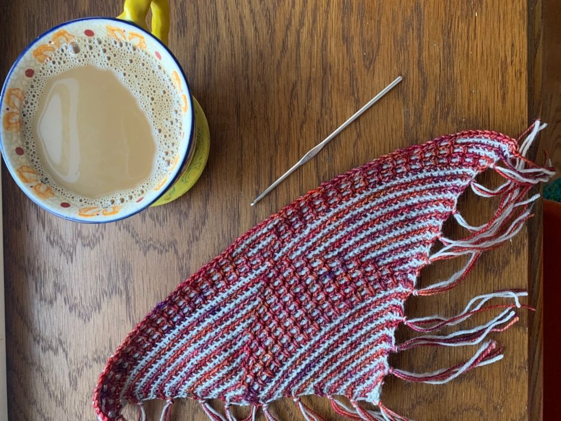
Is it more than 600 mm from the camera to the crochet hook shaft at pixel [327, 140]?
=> No.
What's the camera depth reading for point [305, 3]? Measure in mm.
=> Point [305, 3] sits about 424 mm away.
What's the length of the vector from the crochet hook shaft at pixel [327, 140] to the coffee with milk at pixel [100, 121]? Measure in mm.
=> Around 132 mm, point to point.
